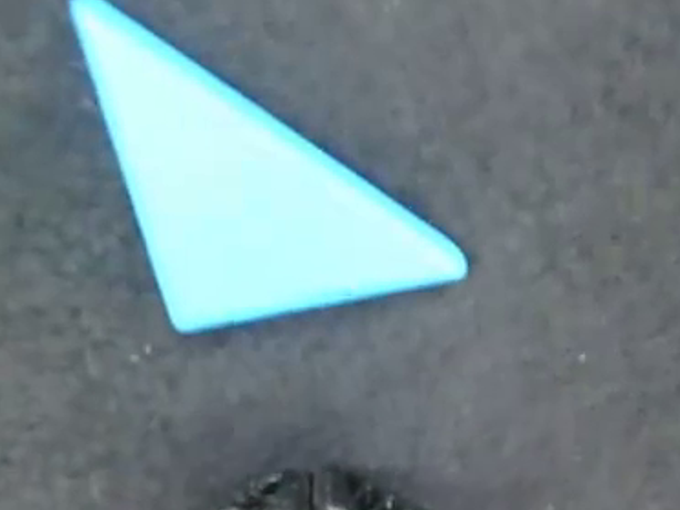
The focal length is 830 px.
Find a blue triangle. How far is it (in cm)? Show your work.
Position in the image: (245, 192)
Endpoints: (161, 292), (279, 121)
Size in pixels = √((279 − 161)² + (292 − 121)²) = 208 px
Real size ≈ 2.9 cm
Depth = focal length × real size ÷ size in pixels = 830 × 2.9 ÷ 208 = 11.6 cm
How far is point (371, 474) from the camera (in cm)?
13.7
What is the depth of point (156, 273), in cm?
11.6
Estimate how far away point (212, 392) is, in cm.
12.8
